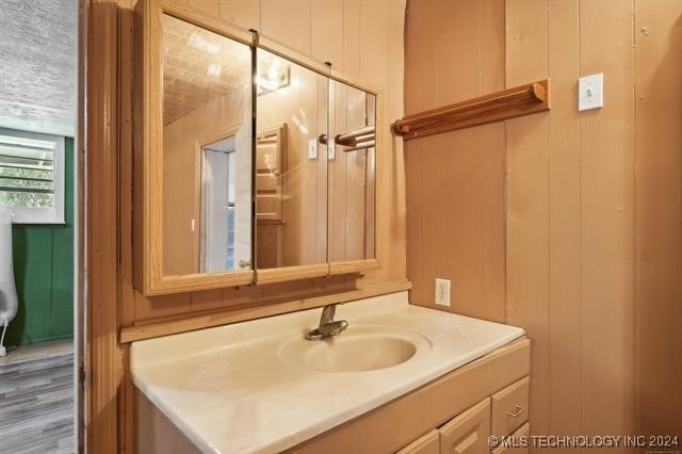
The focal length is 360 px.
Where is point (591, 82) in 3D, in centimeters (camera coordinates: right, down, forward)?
(76, -44, 110)

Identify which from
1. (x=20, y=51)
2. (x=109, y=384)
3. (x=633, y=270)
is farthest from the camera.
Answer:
(x=20, y=51)

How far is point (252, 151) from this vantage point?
3.56 ft

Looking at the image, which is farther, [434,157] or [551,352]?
[434,157]

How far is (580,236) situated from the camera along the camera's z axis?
113 cm

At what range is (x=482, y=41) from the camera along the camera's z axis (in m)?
1.36

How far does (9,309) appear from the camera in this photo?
10.6 ft

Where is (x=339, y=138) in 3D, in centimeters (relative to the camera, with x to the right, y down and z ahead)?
(-1, -34, 137)

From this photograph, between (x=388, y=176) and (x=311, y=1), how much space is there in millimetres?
713

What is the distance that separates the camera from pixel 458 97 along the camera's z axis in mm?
1421

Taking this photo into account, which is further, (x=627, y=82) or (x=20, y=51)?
(x=20, y=51)

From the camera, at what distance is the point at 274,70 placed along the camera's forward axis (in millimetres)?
1138

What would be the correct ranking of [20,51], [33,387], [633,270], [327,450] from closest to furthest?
[327,450], [633,270], [20,51], [33,387]

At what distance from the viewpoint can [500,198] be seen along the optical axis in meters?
1.31

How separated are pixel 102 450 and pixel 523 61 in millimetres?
1682

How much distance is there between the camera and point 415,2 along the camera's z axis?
62.6 inches

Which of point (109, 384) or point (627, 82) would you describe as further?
point (627, 82)

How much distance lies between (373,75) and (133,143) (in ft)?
3.21

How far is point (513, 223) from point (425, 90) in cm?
67

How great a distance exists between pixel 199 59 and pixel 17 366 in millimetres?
3366

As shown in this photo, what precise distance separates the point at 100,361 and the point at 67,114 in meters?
3.18

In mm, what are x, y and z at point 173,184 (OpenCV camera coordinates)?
(-426, -107, 919)

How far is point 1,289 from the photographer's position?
321 centimetres
